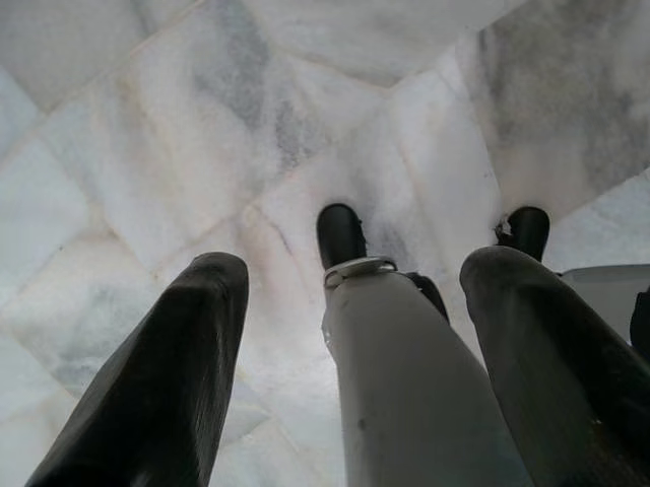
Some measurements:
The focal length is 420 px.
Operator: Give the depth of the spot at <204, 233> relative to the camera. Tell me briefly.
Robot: Roughly 25.1 inches.
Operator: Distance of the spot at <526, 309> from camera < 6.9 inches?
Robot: Yes
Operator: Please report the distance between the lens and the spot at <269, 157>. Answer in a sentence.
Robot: The camera is 24.2 inches from the spot at <269, 157>.
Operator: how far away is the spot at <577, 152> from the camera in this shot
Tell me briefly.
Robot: About 24.0 inches.
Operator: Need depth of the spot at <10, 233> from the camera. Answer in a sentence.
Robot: It's about 25.1 inches away.
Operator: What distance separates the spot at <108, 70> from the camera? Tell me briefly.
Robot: Approximately 23.2 inches.
